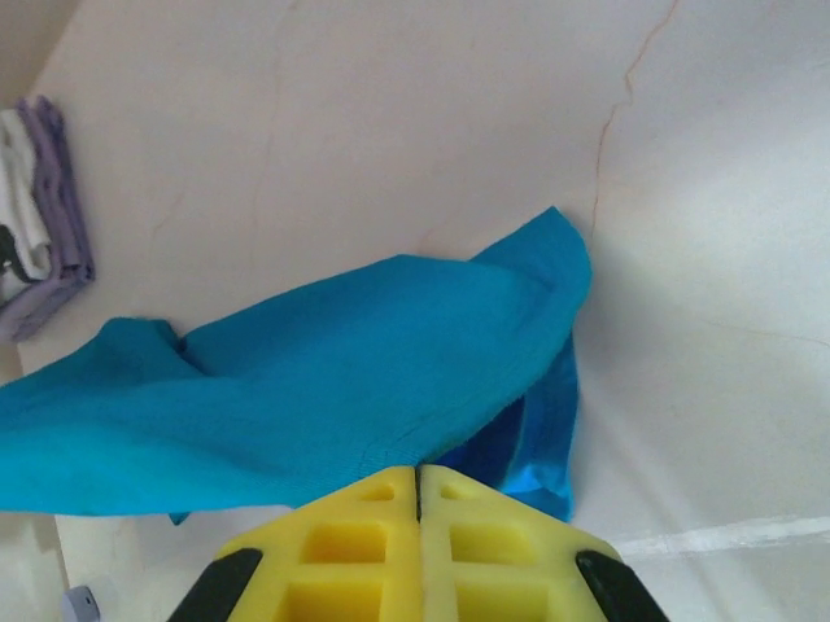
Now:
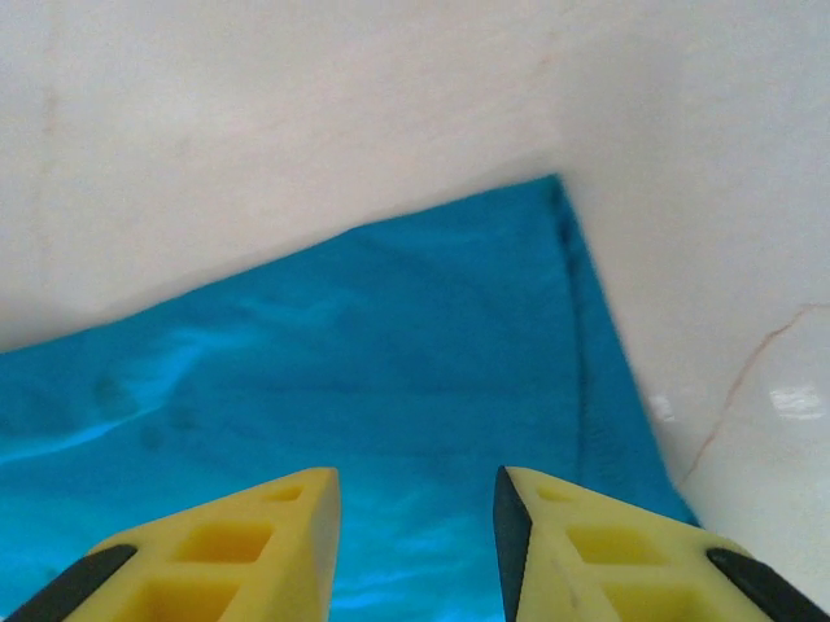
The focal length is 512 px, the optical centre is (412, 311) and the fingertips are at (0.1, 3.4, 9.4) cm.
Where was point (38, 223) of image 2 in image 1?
[254, 211]
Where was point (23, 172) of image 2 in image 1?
[252, 169]
